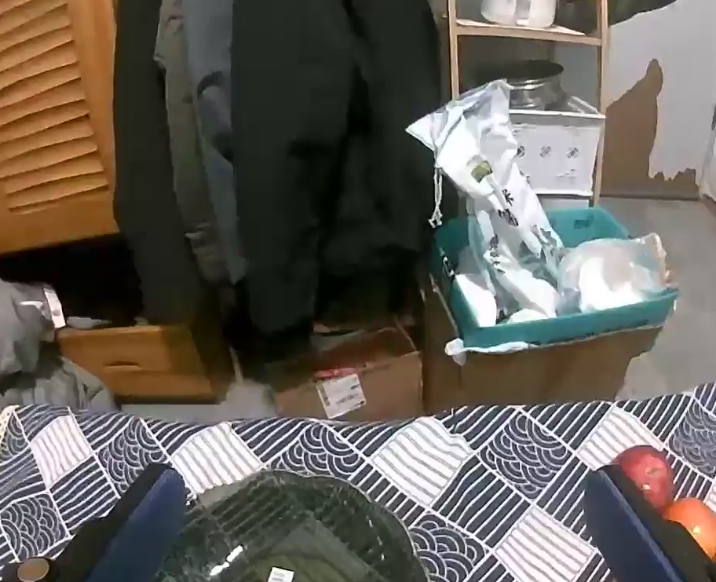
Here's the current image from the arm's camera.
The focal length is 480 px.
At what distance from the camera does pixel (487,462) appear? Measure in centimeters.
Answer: Roughly 41.4 centimeters.
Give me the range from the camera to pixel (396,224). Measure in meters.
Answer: Roughly 0.711 meters.
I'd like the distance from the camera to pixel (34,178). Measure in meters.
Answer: Roughly 0.679 meters.
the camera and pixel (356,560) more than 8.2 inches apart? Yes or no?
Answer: Yes.
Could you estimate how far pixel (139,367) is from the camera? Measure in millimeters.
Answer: Roughly 918 millimeters.
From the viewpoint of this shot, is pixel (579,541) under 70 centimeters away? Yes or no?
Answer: Yes.
